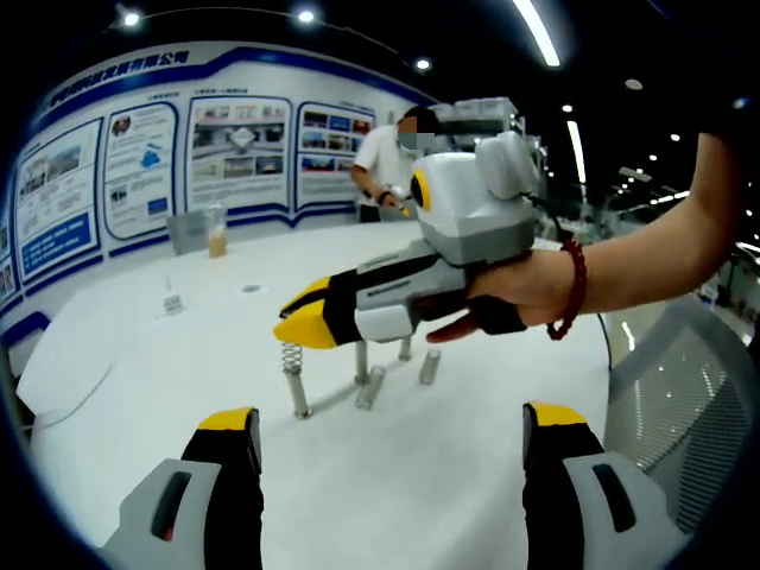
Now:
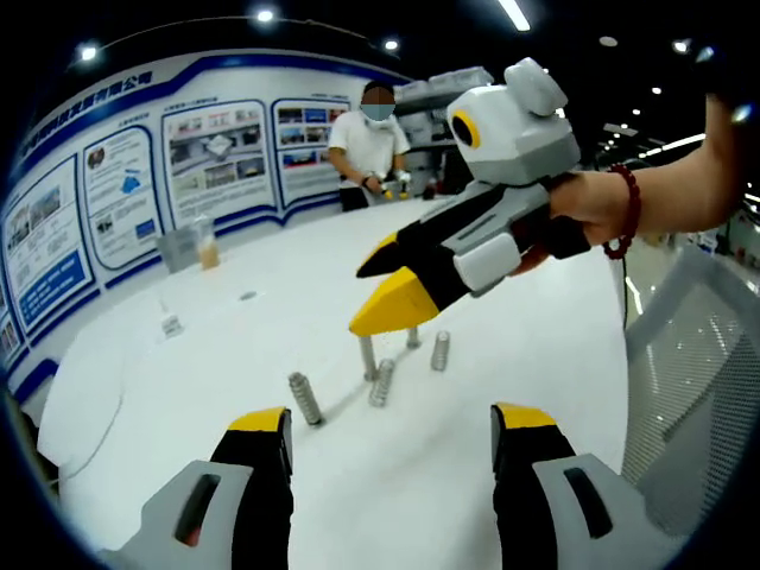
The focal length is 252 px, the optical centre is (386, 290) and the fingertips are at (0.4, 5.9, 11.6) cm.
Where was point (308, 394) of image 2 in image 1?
[298, 387]
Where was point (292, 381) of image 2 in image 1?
[289, 370]
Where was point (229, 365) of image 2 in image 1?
[225, 351]
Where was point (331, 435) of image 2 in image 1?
[317, 429]
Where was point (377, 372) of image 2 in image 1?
[367, 376]
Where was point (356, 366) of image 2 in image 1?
[349, 367]
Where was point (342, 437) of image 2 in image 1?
[328, 433]
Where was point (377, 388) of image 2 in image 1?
[365, 392]
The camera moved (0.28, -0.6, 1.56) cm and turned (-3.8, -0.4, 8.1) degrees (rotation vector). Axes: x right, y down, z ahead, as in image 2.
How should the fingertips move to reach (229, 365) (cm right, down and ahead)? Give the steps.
Same point in image 1: (225, 351)
Lens distortion: too large to triangulate
Depth by eye ≈ 26.7 cm
Right of the camera ≈ -20.0 cm
Down from the camera ≈ 9.5 cm
Offset = (right, down, depth) − fingertips = (-20.0, 9.5, 26.7) − (0.4, 5.9, 11.6) = (-20.4, 3.6, 15.1) cm
Between the fingers? no
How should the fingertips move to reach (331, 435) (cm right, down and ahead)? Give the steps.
Same point in image 1: (317, 429)
Lens distortion: noticeable, but triangulation still works here
Corrected for the turn = (317, 429) rotated by (3.8, 0.4, -8.1) degrees = (340, 416)
Parallax in y = 416 − 435 = -19 px
Pixels from centre = 416 − 290 = 126 px
Depth = (focal length × move down − pixels from centre × move ahead) ÷ parallax = (252 × (-0.6) − 126 × 1.56) ÷ (-19) = (-151.2 − 196.56) ÷ (-19) = -347.76 ÷ (-19) = 18.3 cm
Right of the camera ≈ -4.6 cm
Down from the camera ≈ 12.1 cm
Offset = (right, down, depth) − fingertips = (-4.6, 12.1, 18.3) − (0.4, 5.9, 11.6) = (-5.0, 6.2, 6.7) cm
Between the fingers? no
